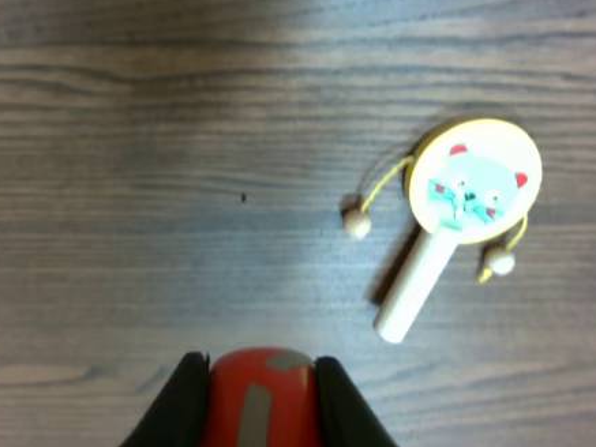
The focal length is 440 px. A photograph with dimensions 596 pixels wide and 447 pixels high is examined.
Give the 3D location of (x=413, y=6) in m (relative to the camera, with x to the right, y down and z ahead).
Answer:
(0.039, -0.074, 0.151)

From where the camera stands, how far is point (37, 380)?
0.776 feet

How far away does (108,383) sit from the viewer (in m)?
0.239

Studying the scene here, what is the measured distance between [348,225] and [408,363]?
0.311 ft

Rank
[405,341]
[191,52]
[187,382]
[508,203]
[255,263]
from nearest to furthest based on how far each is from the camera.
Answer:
1. [187,382]
2. [191,52]
3. [508,203]
4. [255,263]
5. [405,341]

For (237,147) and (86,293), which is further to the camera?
(86,293)

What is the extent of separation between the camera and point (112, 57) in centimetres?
15.5

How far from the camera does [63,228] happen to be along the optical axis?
0.622 ft

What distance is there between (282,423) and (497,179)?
13.4 centimetres

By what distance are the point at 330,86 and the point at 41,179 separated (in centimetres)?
12.4

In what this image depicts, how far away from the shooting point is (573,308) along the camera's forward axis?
219 millimetres

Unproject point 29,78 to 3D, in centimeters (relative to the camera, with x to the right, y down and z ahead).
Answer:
(-10.1, -5.4, 15.8)

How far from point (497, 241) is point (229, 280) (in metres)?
0.120

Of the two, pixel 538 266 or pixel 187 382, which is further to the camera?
pixel 538 266

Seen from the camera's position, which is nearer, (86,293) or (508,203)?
(508,203)

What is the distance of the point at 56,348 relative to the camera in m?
0.225

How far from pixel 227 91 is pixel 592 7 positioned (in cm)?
12.8

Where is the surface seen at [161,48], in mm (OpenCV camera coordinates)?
(-49, -63, 155)

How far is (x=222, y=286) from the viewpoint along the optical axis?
207 mm

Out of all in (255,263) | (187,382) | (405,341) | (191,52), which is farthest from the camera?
(405,341)

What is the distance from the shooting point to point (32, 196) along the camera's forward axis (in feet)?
0.596

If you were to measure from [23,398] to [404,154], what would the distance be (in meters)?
0.246

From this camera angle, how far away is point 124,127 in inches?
6.63
